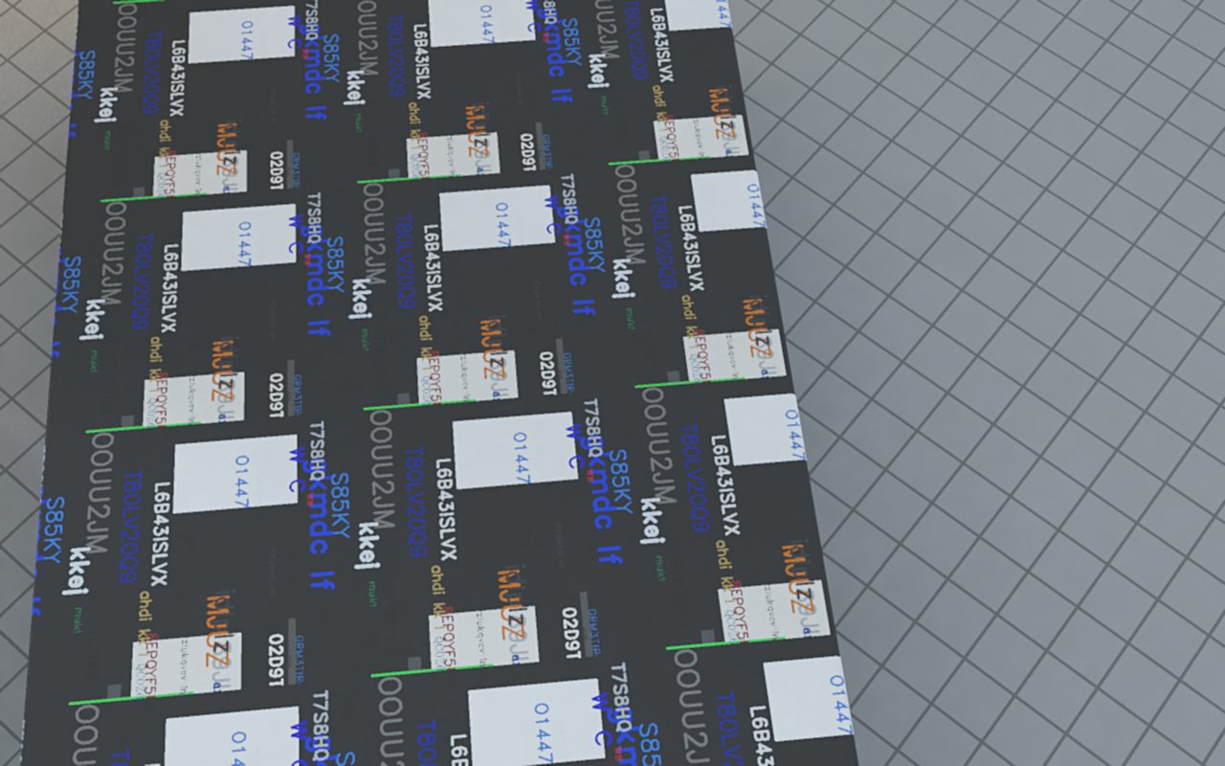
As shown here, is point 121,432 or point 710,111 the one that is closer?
point 121,432

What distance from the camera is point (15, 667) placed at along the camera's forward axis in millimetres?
348

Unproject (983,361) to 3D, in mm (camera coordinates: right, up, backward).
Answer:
(96, 6, -388)

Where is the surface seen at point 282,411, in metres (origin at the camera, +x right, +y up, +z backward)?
(-0.068, -0.006, -0.309)

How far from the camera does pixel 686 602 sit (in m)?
0.29

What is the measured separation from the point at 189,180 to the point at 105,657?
0.358 feet

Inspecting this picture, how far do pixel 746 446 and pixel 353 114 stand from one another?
120 mm

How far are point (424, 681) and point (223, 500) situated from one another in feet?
0.18

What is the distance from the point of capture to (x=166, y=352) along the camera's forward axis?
1.033 ft

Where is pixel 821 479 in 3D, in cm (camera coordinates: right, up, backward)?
(5.2, -2.4, -37.3)

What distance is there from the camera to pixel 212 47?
1.153 feet

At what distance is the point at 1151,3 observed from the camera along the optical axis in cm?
44.3

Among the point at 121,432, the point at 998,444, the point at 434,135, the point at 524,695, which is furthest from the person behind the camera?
the point at 998,444

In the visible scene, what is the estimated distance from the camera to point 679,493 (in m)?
0.30

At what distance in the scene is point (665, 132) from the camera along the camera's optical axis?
1.124ft

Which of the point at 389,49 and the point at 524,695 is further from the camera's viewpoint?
the point at 389,49

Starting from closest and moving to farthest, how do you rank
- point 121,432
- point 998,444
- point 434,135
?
1. point 121,432
2. point 434,135
3. point 998,444

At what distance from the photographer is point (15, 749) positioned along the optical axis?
1.113 feet

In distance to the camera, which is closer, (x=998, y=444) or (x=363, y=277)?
(x=363, y=277)

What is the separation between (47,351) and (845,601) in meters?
0.21

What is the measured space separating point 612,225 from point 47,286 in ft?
0.53

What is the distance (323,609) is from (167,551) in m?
0.03

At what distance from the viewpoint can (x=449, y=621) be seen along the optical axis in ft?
0.95
